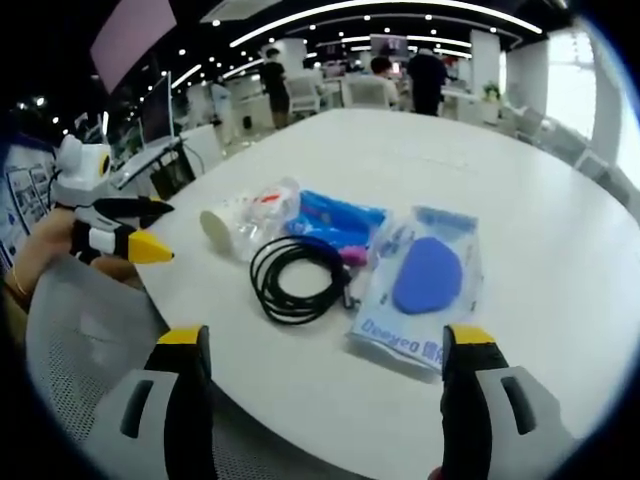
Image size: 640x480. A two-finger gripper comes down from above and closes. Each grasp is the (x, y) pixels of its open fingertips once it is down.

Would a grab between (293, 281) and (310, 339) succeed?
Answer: Yes

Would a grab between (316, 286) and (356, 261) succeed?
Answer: No

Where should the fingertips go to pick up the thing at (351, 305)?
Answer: [[249, 293], [289, 280]]

